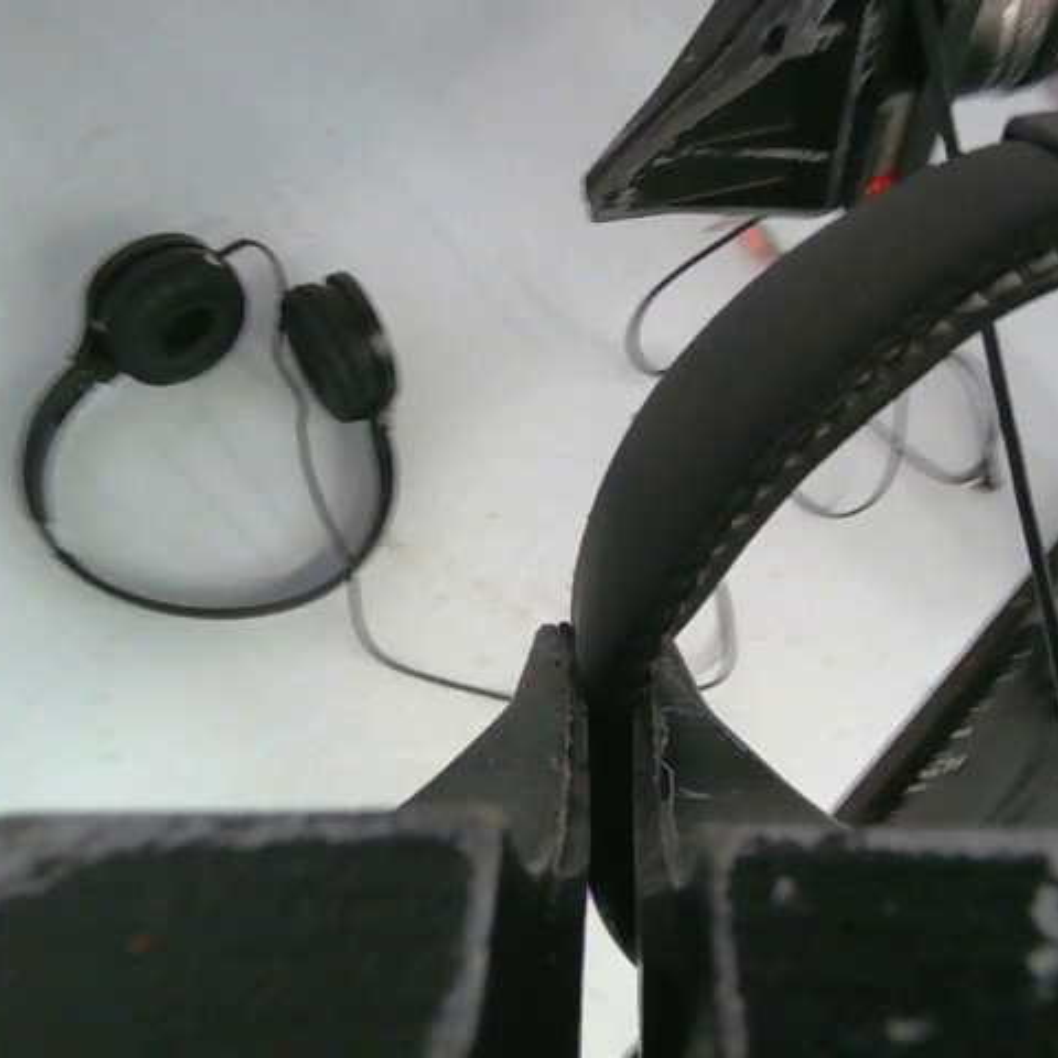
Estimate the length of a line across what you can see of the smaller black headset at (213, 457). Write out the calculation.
Physical span ~ 18.9 cm
Edges: (160, 611), (281, 266)
Apparent span = sqrt((281 - 160)**2 + (611 - 266)**2) = 366 px
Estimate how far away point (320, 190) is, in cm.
51.7
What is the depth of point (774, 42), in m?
0.263
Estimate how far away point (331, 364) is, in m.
0.436
